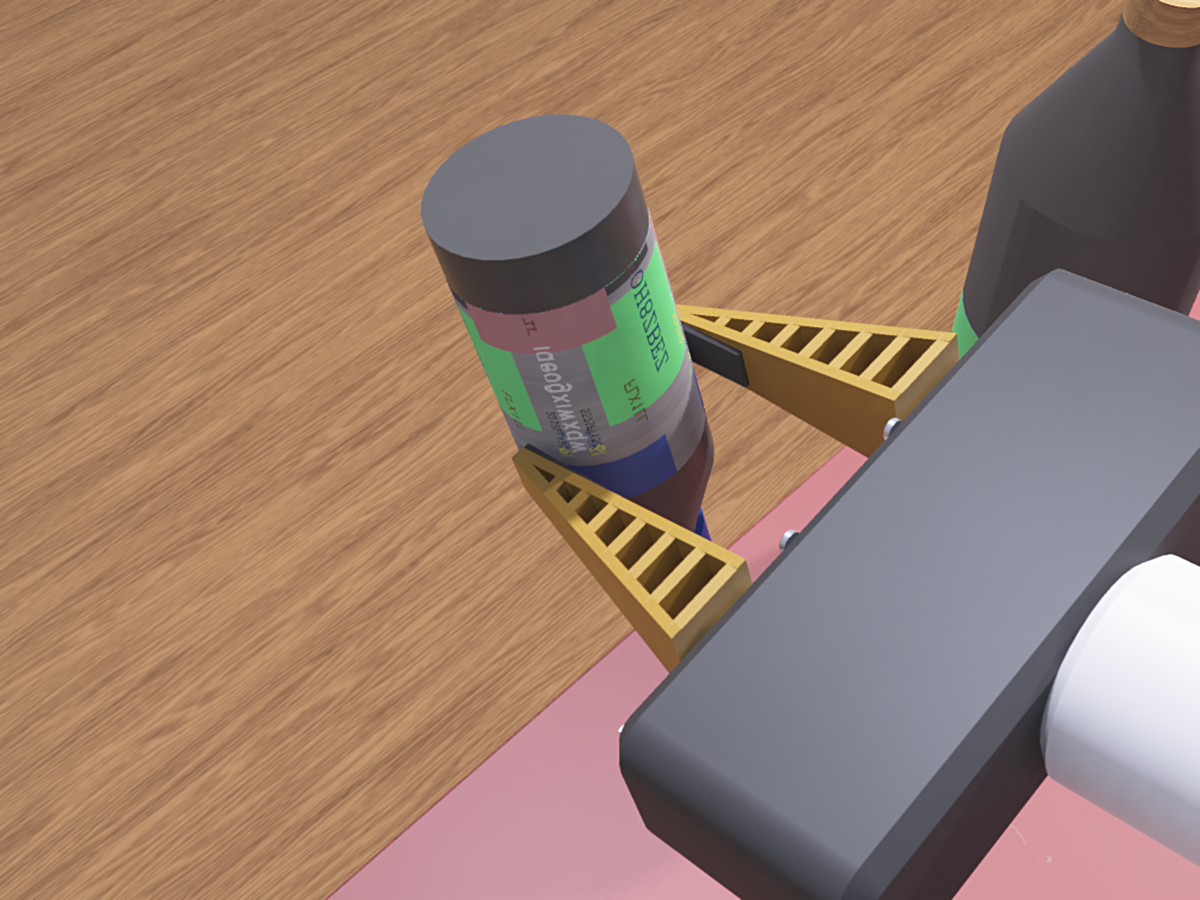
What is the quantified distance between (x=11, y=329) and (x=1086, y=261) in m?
1.586

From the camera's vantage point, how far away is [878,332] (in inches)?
13.33

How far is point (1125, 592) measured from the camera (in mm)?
267

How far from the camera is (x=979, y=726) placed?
26.3 centimetres

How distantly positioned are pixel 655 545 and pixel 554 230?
6.7 centimetres

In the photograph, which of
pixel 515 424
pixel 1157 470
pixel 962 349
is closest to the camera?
pixel 1157 470

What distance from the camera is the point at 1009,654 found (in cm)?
27.0

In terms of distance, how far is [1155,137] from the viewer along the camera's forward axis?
0.533 m

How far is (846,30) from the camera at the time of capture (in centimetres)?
224.5

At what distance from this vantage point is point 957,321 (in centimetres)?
64.8

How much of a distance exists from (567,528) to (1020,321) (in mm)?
105

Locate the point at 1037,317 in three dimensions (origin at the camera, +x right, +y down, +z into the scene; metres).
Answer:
(0.091, -0.027, 0.320)

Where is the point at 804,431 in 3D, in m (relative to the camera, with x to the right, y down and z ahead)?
(0.234, -0.021, 1.770)

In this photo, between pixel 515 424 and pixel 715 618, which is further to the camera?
pixel 515 424

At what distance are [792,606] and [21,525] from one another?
155.1cm

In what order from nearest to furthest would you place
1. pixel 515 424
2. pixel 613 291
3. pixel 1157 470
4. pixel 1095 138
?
pixel 1157 470
pixel 613 291
pixel 515 424
pixel 1095 138

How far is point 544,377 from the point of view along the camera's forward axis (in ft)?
1.072

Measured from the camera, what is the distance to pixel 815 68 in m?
2.189

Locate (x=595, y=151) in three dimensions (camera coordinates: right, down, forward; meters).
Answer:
(-0.001, -0.061, 0.318)

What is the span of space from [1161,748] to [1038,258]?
345 mm

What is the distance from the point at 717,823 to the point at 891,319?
1.665 meters

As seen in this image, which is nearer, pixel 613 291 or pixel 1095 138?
pixel 613 291
